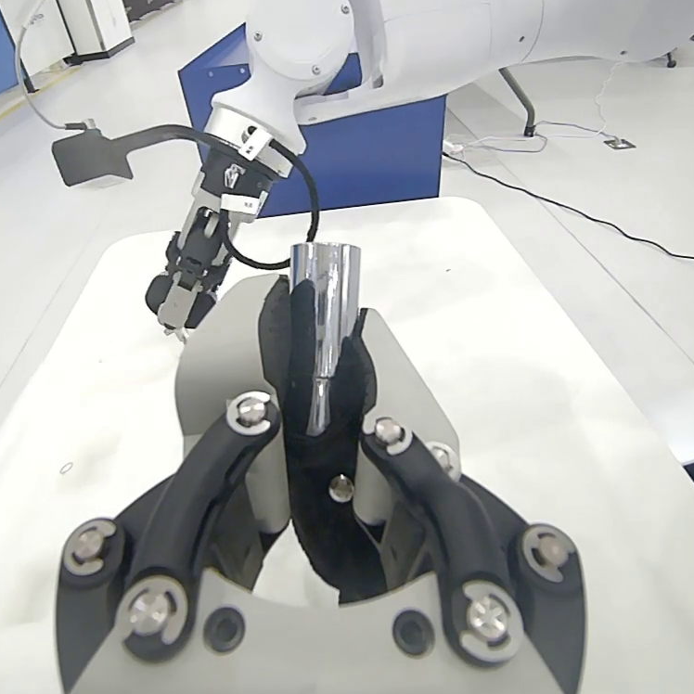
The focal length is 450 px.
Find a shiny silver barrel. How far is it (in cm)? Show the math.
Location: (328, 264)
Opposite edges: (325, 243), (325, 429)
Apparent size = 429 - 243 = 186 px
Physical size ≈ 5.0 cm
Distance = focal length * physical size / apparent size = 450 * 5.0 / 186 = 12.1 cm
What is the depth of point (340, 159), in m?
0.727
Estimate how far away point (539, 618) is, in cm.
6.3
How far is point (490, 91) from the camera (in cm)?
309.2
